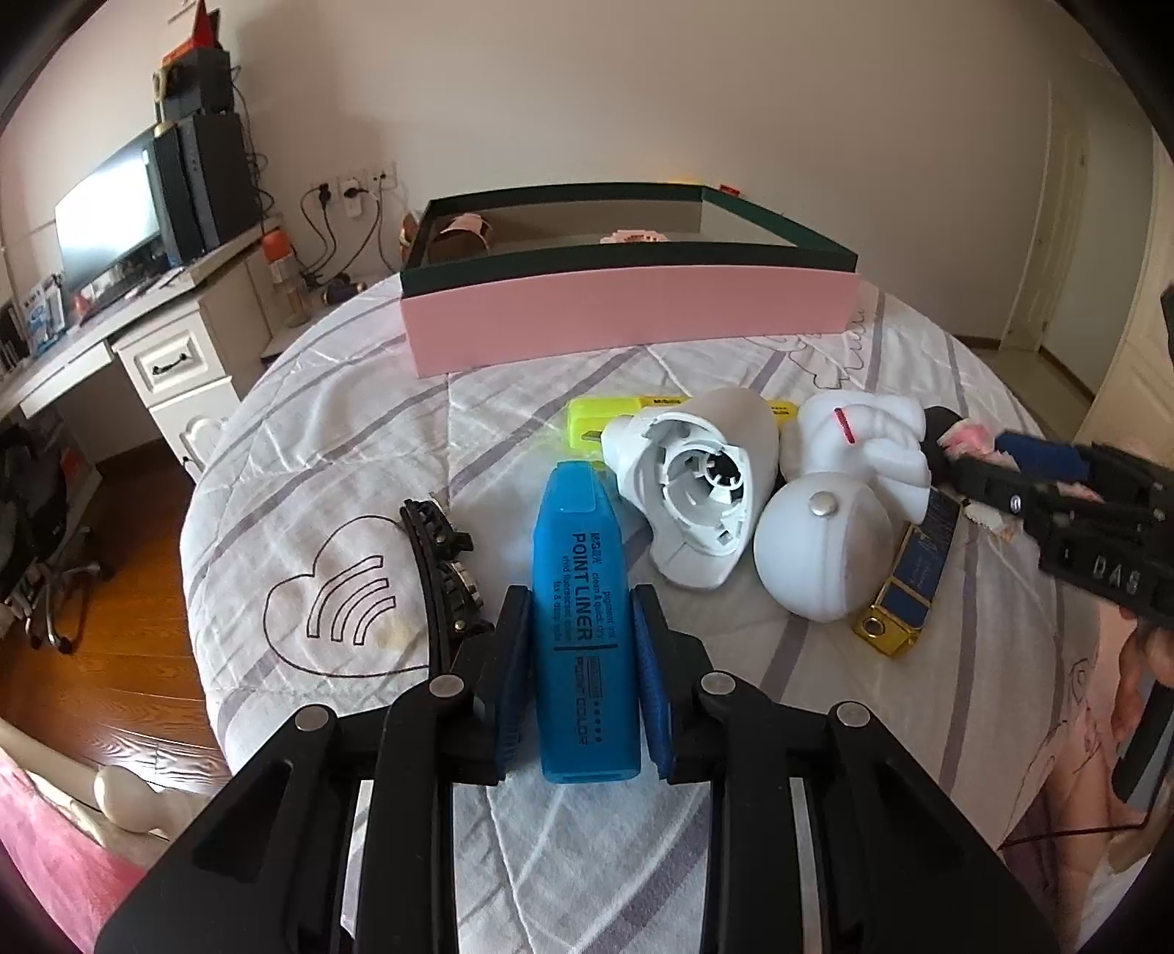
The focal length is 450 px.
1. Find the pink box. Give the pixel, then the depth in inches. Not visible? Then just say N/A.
(632, 323), 8.9 inches
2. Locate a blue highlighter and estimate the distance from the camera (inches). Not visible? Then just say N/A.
(584, 624), 4.1 inches
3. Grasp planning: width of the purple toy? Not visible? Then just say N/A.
N/A
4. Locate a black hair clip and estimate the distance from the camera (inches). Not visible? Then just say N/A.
(436, 561), 5.1 inches
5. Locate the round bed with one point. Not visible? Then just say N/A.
(309, 412)
